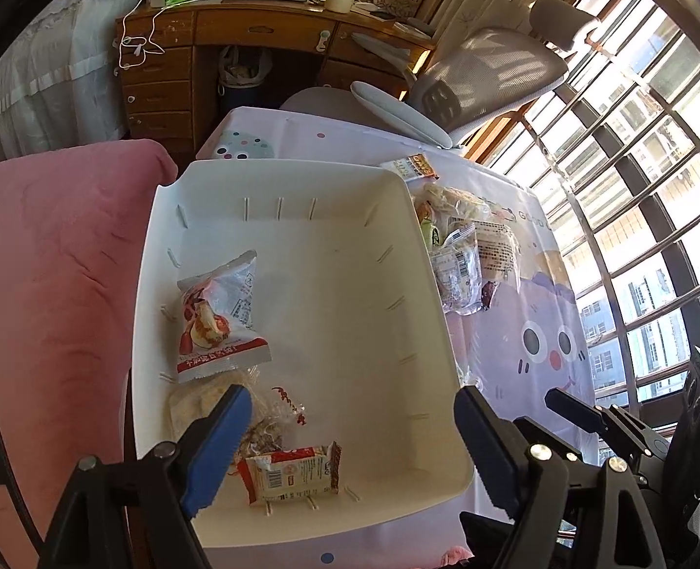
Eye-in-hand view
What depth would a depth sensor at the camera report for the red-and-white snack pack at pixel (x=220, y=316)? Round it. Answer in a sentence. The red-and-white snack pack at pixel (x=220, y=316) is at a depth of 22 centimetres.
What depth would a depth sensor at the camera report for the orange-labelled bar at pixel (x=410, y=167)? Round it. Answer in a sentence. The orange-labelled bar at pixel (x=410, y=167) is at a depth of 44 centimetres.
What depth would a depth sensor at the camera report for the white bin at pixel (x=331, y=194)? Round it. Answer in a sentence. The white bin at pixel (x=331, y=194) is at a depth of 32 centimetres.
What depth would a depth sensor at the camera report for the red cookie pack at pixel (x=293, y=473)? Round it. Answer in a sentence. The red cookie pack at pixel (x=293, y=473) is at a depth of 20 centimetres.
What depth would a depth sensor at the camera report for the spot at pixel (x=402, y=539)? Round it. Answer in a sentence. The spot at pixel (x=402, y=539) is at a depth of 22 centimetres.
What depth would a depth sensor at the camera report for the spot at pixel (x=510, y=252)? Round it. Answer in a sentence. The spot at pixel (x=510, y=252) is at a depth of 35 centimetres.
